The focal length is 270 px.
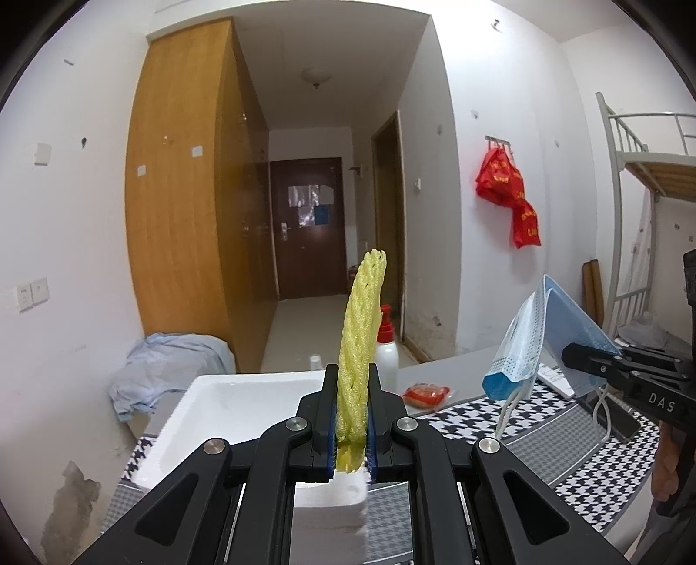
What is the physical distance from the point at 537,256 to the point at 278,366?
6.859 feet

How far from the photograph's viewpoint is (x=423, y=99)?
1.374m

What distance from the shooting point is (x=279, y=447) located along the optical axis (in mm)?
68

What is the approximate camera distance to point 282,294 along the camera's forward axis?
3.859 metres

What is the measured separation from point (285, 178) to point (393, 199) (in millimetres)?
1715

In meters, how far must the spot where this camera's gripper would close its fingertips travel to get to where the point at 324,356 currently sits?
2.135

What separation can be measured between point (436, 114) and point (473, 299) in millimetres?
1159

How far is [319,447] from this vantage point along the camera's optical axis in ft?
0.239

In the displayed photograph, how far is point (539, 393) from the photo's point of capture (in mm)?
418

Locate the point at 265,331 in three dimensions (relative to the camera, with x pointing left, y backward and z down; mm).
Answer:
(803, -2438, 276)

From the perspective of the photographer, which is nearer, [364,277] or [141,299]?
[364,277]

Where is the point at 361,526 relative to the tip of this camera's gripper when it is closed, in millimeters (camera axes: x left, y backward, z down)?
(-8, -16, 131)

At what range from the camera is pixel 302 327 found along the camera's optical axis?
9.335ft

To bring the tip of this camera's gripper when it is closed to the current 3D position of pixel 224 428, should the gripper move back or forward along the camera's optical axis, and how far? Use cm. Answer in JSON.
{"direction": "forward", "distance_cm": 14.4}

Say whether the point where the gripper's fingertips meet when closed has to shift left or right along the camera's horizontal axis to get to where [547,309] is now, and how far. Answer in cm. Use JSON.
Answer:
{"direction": "right", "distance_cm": 13.8}

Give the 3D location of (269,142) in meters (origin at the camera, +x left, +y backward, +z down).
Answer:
(1.165, -3.230, -2.299)

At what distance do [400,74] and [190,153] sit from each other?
1.727 m

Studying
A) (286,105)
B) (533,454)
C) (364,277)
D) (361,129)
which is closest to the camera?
(364,277)

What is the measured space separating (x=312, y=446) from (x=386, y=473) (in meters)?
0.024

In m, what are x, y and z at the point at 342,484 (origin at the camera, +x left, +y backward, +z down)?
(0.005, -0.147, 0.120)

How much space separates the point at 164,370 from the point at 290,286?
2.911m

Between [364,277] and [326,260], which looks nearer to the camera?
[364,277]

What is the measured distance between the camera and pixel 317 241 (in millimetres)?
3753

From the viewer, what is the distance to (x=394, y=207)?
8.767 feet

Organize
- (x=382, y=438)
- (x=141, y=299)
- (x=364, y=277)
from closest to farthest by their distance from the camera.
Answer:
(x=382, y=438), (x=364, y=277), (x=141, y=299)

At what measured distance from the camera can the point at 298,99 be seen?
2.335m

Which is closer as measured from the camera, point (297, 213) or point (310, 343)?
point (310, 343)
